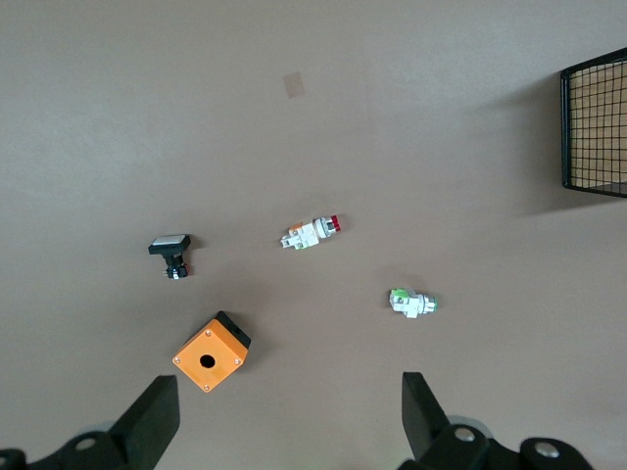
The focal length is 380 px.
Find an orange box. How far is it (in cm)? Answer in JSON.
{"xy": [211, 353], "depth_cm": 53.4}
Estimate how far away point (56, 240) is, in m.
0.562
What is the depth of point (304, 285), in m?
0.573
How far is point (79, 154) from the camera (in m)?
0.530
